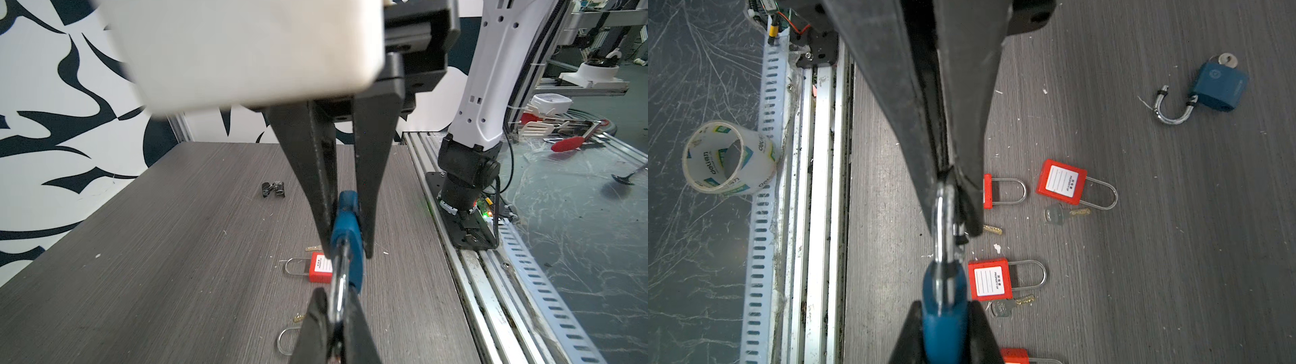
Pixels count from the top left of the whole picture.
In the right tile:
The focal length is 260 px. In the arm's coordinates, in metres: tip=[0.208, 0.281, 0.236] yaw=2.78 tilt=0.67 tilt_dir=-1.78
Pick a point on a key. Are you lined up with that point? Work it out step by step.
Key: pixel (1227, 59)
Spot straight below the gripper: (966, 247)
Gap right in the picture ~ 0.306 m
Gap up in the picture ~ 0.199 m
Picture right, in the arm's axes = (cos(yaw), sin(yaw)) = (cos(2.78), sin(2.78)) = (-0.935, 0.354)
Picture up, in the arm's axes = (-sin(yaw), cos(yaw)) = (-0.354, -0.935)
Move = gap right * picture right + gap up * picture up = 0.306 * (-0.935, 0.354) + 0.199 * (-0.354, -0.935) = (-0.357, -0.078) m
New position = tip + move = (0.208, 0.281) + (-0.357, -0.078) = (-0.149, 0.203) m
Length of the move = sqrt((-0.357)**2 + (-0.078)**2) = 0.365 m
Lined up (within 0.02 m)? 0.365 >= 0.02, so no
